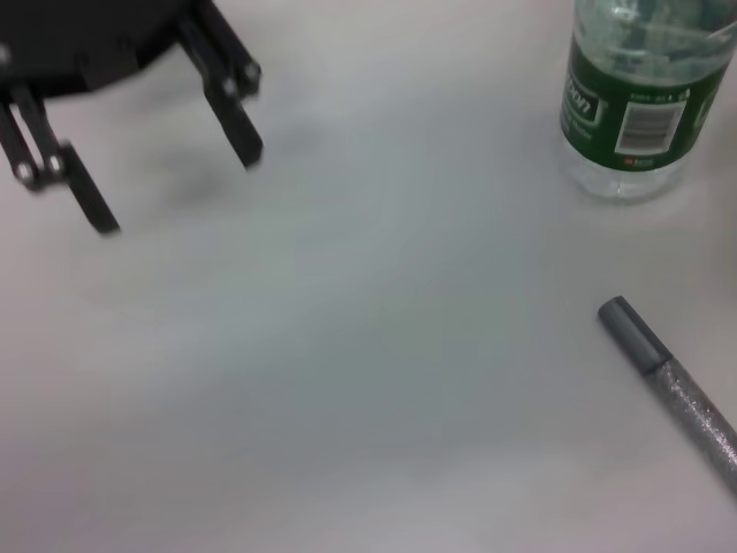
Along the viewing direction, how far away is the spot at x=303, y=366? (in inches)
Around 11.9 inches.
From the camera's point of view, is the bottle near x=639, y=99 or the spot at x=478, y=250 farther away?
Looks like the spot at x=478, y=250.
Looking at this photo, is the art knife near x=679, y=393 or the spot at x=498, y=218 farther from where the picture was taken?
The spot at x=498, y=218, I'd say.
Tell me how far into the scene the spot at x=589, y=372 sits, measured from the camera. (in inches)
About 11.3 inches from the camera.
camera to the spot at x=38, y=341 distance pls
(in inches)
The camera is 12.8 inches from the spot at x=38, y=341.
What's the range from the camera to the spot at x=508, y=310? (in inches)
Looks like 11.9 inches.
